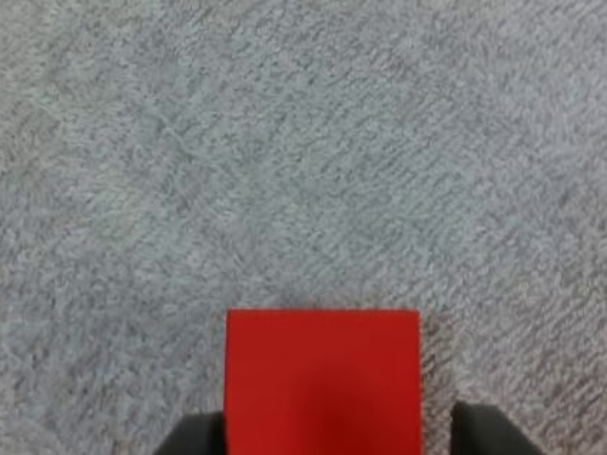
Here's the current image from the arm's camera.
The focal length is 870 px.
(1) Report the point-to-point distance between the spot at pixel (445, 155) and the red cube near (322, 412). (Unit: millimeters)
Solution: around 72 millimetres
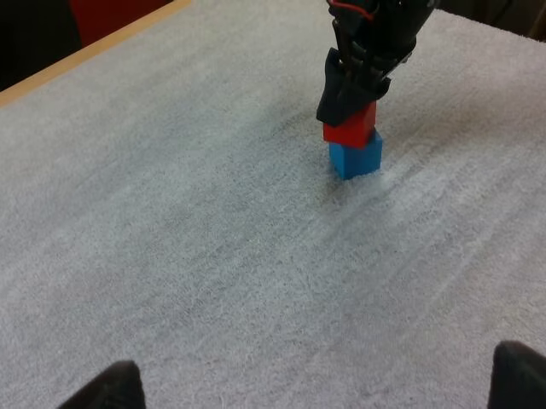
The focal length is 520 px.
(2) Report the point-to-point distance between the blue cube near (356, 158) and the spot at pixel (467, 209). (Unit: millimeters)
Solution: around 99 millimetres
